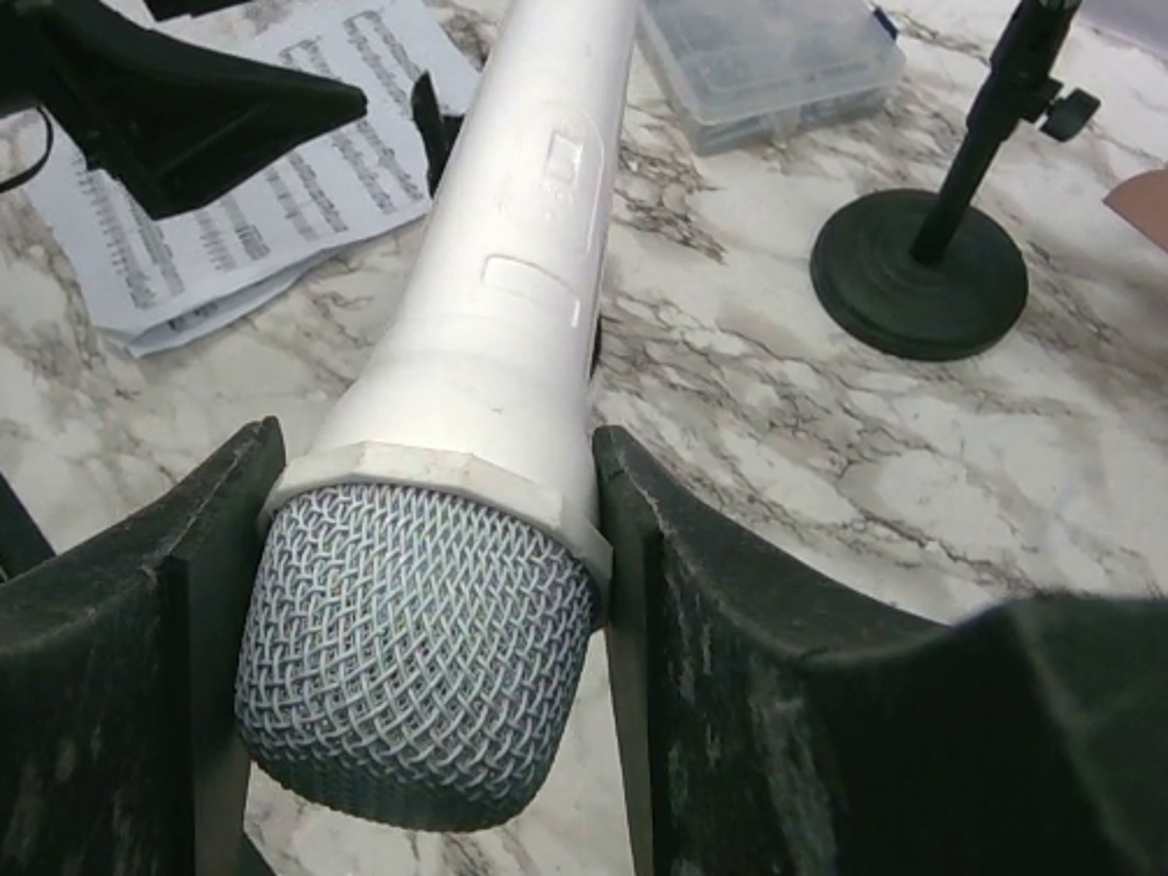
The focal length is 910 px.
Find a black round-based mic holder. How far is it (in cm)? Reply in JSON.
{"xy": [920, 312], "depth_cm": 47.9}
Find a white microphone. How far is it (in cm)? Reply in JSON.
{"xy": [428, 598], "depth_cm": 9.9}
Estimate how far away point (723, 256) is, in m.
0.53
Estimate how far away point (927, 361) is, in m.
0.48
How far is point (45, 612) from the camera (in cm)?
7.7
